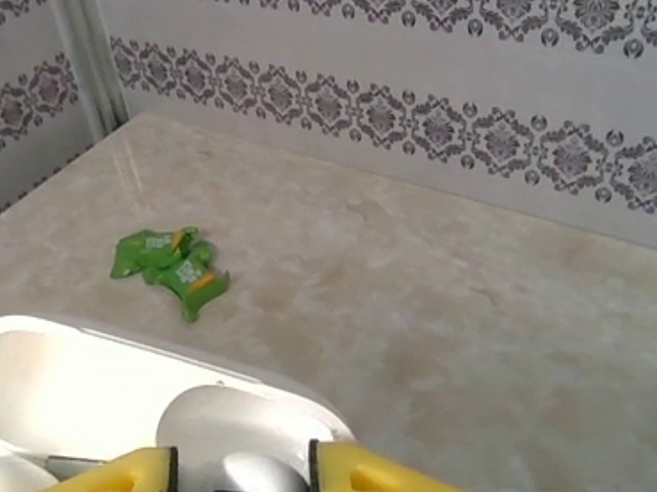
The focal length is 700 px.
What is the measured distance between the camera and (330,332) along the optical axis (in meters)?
0.582

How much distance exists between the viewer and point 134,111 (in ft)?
2.952

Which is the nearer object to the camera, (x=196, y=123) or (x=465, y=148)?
(x=465, y=148)

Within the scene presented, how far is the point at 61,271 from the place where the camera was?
664 mm

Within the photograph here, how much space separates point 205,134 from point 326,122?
0.585 feet

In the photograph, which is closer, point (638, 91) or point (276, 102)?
point (638, 91)

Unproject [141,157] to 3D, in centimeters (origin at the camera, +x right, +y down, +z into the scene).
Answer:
(-22.3, -10.5, 81.2)

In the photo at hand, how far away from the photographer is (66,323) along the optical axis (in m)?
0.096

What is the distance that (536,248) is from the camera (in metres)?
0.639

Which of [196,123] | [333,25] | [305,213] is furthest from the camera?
[196,123]

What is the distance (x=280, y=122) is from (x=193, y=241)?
18.4cm

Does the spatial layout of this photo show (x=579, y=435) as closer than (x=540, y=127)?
Yes

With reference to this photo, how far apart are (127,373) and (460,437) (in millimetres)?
436

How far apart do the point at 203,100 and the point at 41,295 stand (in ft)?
1.007

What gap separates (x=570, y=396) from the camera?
521 millimetres

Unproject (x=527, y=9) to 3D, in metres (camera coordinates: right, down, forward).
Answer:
(0.154, -0.184, 0.560)

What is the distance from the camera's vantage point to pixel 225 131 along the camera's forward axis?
2.722 feet

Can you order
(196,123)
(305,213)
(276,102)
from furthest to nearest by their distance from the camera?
(196,123), (276,102), (305,213)

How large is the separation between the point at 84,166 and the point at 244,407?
2.536ft

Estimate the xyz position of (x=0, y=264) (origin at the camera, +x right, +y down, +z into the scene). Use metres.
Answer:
(-0.334, 0.020, 0.681)

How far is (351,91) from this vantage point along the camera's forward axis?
0.696 metres

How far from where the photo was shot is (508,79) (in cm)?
60.4

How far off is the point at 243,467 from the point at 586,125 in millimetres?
566
